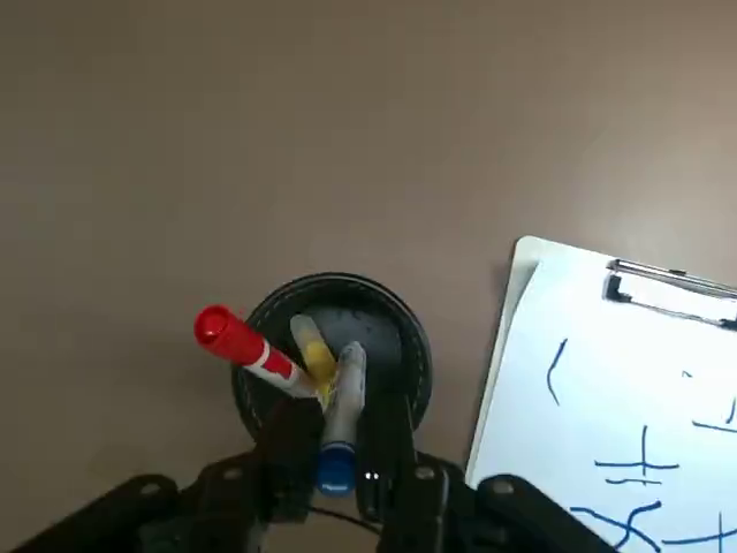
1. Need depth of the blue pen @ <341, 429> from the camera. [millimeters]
approx. 132 millimeters
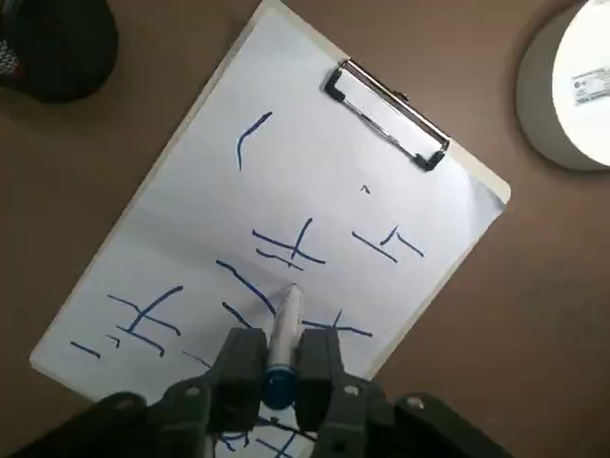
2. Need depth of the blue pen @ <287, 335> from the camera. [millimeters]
approx. 151 millimeters
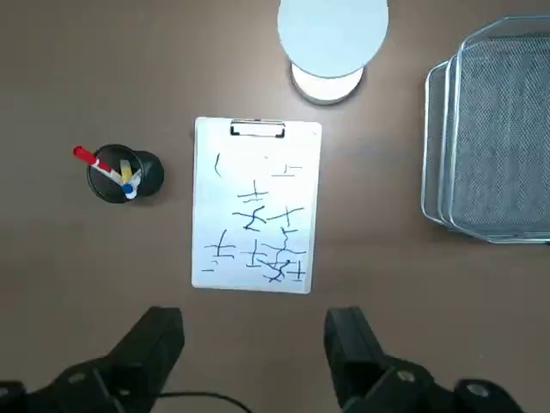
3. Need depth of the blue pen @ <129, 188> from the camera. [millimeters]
approx. 477 millimeters
